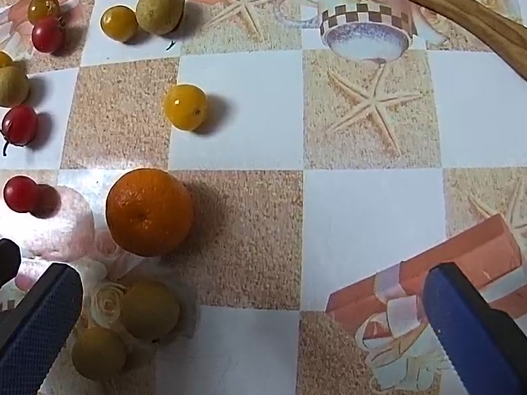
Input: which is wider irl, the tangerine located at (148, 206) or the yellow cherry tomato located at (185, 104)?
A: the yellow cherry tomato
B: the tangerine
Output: B
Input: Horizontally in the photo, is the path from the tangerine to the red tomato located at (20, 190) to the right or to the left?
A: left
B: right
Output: A
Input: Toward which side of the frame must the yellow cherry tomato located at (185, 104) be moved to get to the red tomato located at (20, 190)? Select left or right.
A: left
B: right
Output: A
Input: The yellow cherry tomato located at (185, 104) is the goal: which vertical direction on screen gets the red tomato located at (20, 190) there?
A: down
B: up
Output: B
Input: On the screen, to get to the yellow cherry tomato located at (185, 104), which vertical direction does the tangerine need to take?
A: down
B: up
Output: B
